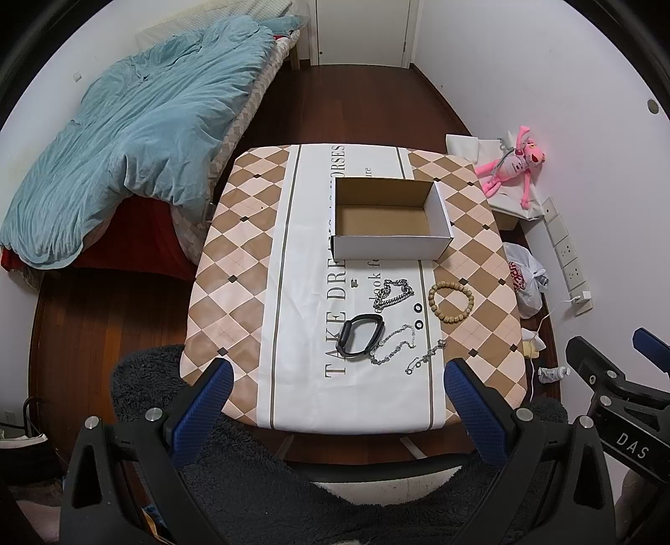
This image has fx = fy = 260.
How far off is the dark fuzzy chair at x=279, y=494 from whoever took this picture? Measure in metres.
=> roughly 0.231 m
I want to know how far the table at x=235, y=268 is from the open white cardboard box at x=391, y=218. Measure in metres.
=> roughly 0.285 m
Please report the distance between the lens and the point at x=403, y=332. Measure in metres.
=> roughly 0.365 m
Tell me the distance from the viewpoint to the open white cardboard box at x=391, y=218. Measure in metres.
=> roughly 0.442 m
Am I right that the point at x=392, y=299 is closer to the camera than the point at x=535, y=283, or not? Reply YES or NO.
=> YES
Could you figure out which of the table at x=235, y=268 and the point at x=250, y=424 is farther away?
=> the table at x=235, y=268
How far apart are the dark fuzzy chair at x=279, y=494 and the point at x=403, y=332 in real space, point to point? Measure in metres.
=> roughly 0.285 m
